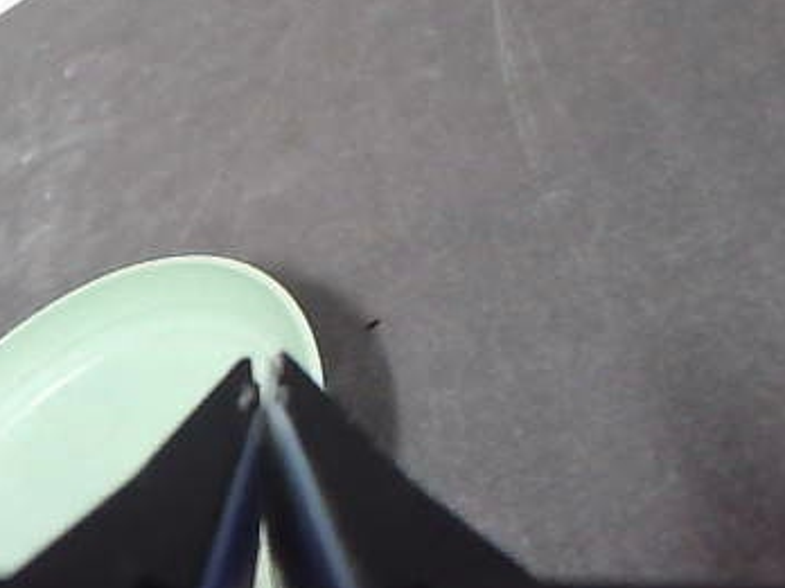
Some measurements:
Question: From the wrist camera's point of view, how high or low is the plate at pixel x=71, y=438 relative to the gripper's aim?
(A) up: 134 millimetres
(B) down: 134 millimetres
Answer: (B) down: 134 millimetres

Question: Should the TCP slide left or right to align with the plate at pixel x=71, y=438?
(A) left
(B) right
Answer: (A) left

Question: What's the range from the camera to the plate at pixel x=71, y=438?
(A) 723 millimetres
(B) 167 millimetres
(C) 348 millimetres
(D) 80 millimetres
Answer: (C) 348 millimetres

